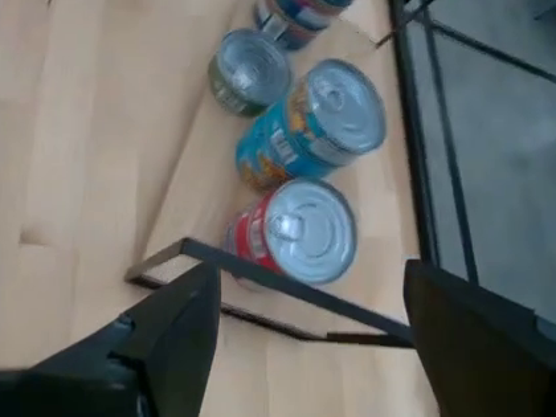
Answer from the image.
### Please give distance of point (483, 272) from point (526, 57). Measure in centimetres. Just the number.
169.5

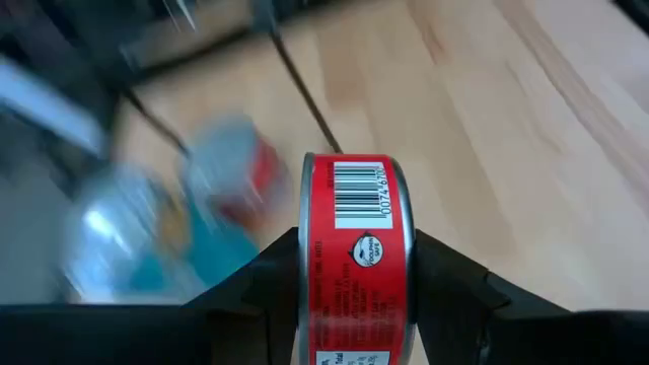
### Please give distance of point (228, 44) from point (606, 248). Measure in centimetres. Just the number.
54.6

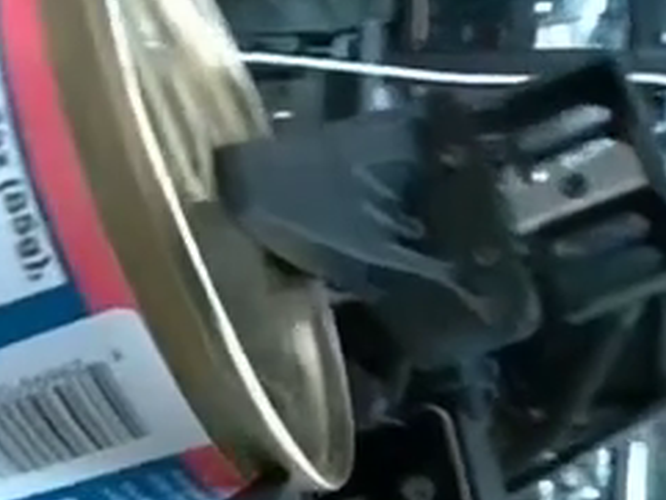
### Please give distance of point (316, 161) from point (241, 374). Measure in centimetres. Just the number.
6.4

